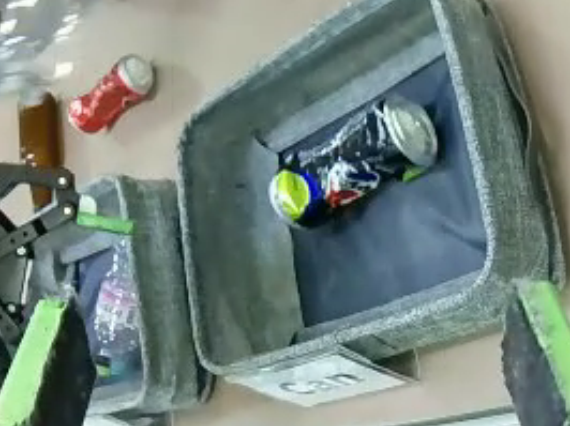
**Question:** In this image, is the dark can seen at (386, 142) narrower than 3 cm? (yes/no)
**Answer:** No.

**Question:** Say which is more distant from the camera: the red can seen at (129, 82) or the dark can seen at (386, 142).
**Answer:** The red can.

